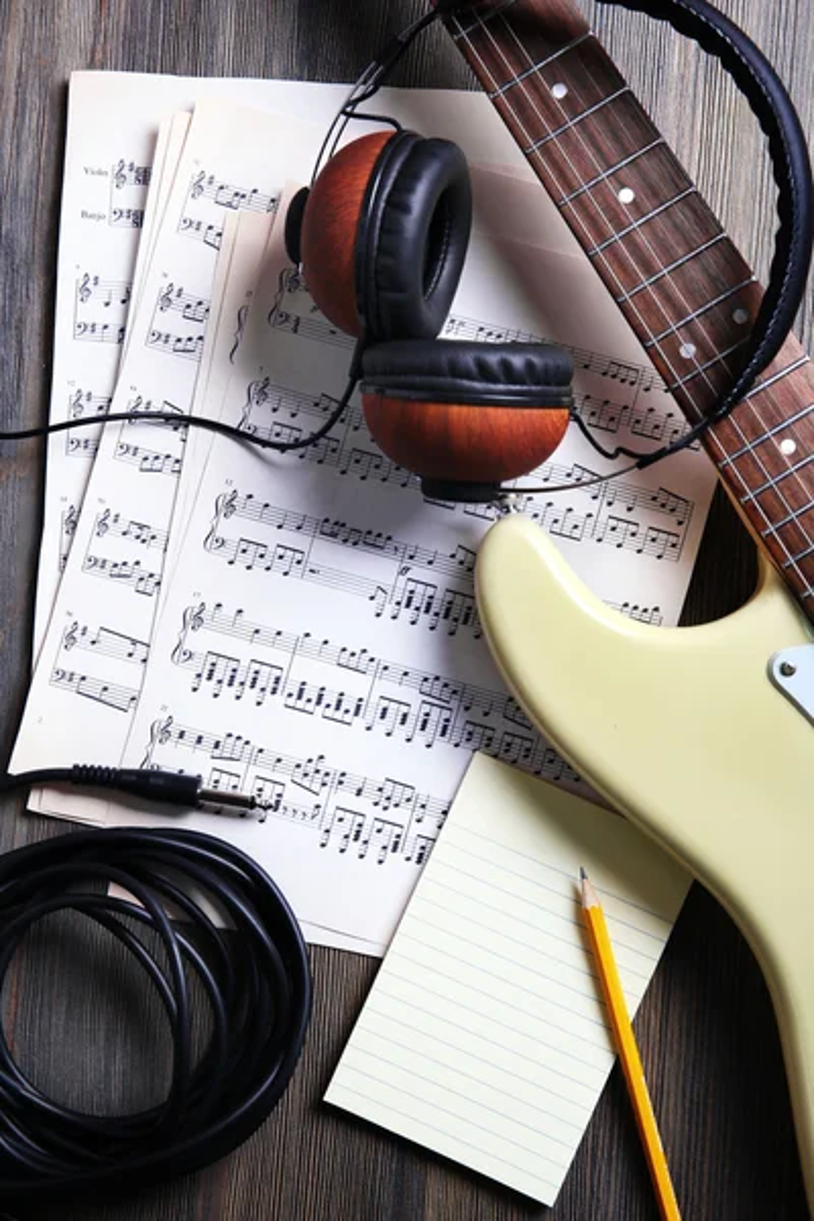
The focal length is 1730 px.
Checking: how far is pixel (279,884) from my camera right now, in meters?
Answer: 0.72
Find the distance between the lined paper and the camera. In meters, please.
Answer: 0.71
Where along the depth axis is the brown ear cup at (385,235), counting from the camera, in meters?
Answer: 0.64
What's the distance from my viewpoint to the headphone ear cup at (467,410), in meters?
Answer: 0.64
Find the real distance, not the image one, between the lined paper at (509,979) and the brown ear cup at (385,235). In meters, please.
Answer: 0.30
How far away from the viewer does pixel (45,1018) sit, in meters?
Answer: 0.73
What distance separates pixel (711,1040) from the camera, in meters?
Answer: 0.71
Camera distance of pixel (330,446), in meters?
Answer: 0.74
